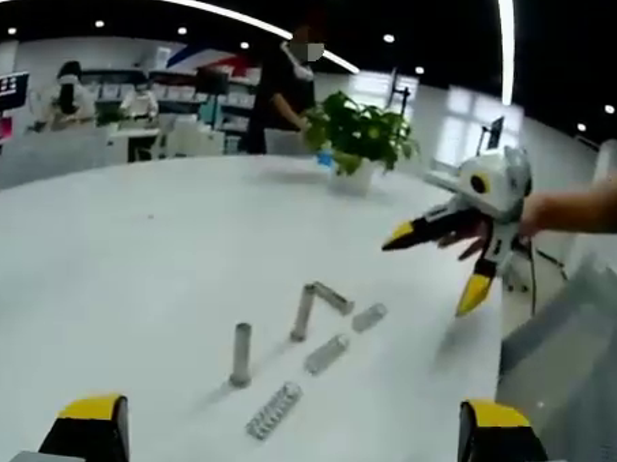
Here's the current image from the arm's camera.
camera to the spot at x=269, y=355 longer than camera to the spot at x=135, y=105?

No

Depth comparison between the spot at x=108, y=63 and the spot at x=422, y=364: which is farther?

spot at x=108, y=63

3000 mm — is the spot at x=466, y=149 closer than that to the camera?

No

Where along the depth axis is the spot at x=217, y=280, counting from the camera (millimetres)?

333

